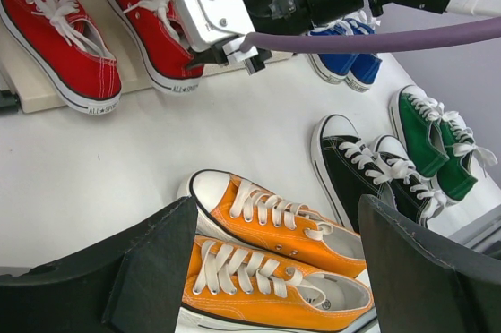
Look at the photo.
Scanning this photo from top to bottom, which of the black shoe located at [348, 173] or the orange shoe located at [240, 288] do you reach last?
the orange shoe
Turn this photo upside down. Is the red shoe located at [39, 11] then to the left or right of the gripper?
right
Does the black shoe located at [348, 173] sit sideways between the red shoe located at [39, 11] and the image's right edge?
yes
If fog creeps into the image from the top edge, which of the black shoe located at [348, 173] or the orange shoe located at [240, 288] is swallowed first?
the black shoe
If the gripper pulled the black shoe located at [348, 173] sideways toward itself, which way would the black shoe located at [348, 173] slide, left or right, from the camera's view?
left
Would the black shoe located at [348, 173] need a longer hook than the orange shoe located at [240, 288] to pull it in to the camera?
yes
